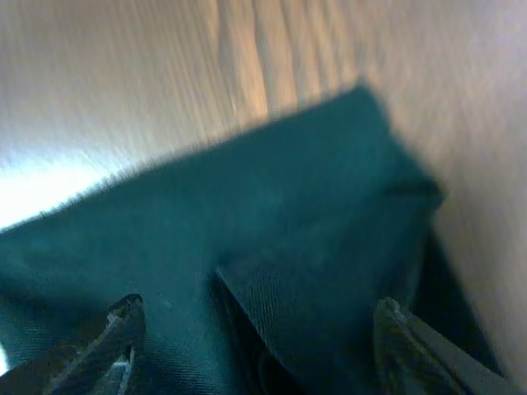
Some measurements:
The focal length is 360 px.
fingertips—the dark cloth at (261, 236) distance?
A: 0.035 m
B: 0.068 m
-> B: 0.068 m
